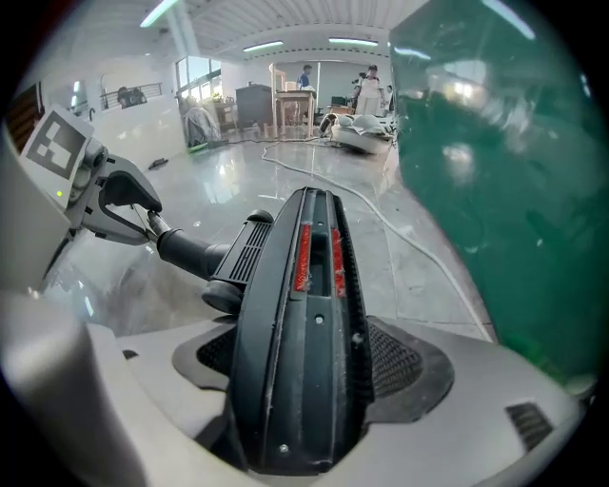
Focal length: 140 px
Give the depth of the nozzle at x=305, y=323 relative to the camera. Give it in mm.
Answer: 78
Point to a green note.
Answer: not in frame
